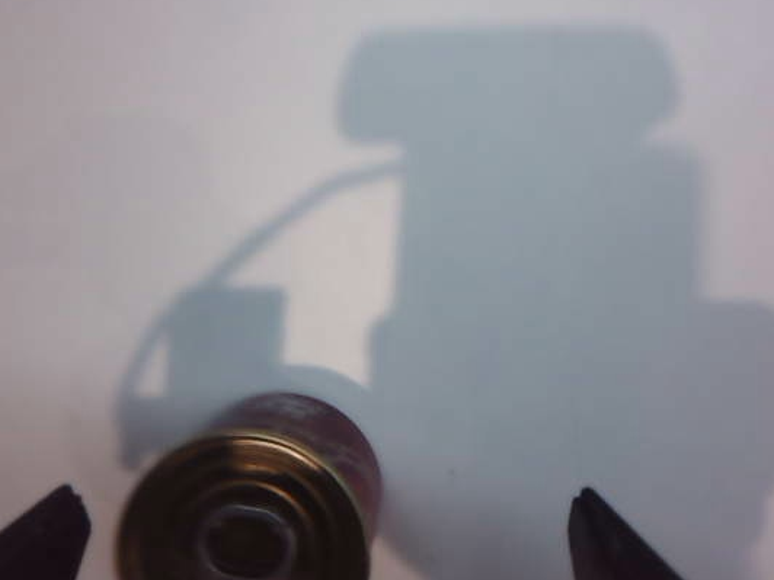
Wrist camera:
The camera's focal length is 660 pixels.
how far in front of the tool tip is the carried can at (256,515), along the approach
The approach-axis offset between the TCP and the carried can at (256,515) is 2.7 centimeters.
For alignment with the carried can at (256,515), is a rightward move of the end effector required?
no
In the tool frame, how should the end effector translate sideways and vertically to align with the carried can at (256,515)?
To center the carried can at (256,515) on the tool axis, the gripper moves 2.0 centimeters to the left and 3.6 centimeters down.
